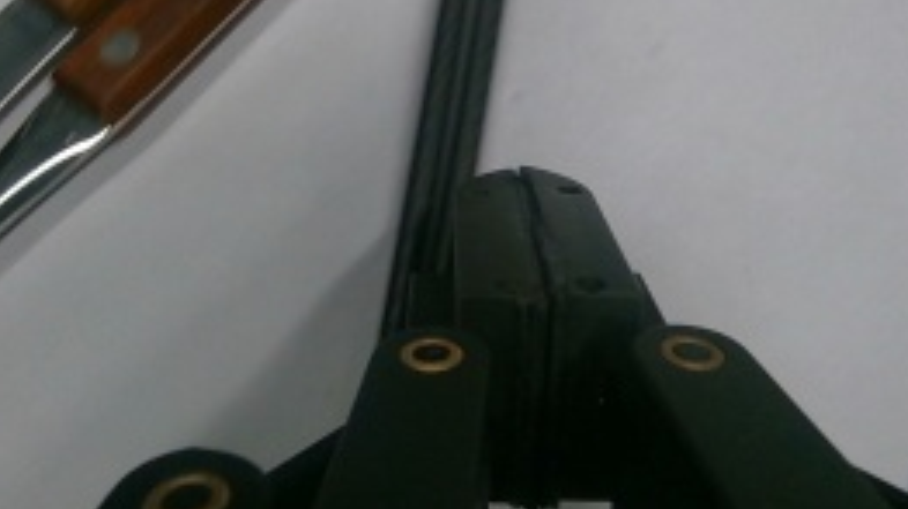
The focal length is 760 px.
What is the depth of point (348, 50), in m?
0.129
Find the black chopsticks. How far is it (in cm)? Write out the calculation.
Location: (459, 29)
Edge pixels: (430, 46), (495, 58)
Size in pixels = √((495 − 430)² + (58 − 46)²) = 66 px
Actual size ≈ 1.1 cm
Depth = focal length × actual size / size in pixels = 760 × 1.1 / 66 = 12.7 cm
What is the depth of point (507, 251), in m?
0.085
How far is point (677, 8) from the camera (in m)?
0.133
